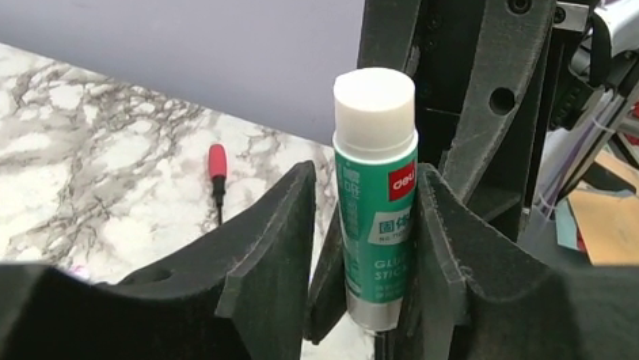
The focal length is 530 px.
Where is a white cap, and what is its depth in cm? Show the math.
Position in the image: (373, 95)
Edges: (374, 68), (374, 159)
Apparent span = 159 - 68 = 91 px
Physical span ≈ 2.1 cm
Depth = focal length · physical span / apparent span = 530 · 2.1 / 91 = 12.2 cm
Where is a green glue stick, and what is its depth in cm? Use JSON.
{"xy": [376, 135], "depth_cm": 11.9}
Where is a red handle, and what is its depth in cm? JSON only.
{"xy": [216, 152], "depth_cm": 69.1}
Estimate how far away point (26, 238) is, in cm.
51.1
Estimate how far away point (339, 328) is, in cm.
56.7
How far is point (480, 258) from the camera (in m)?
0.083
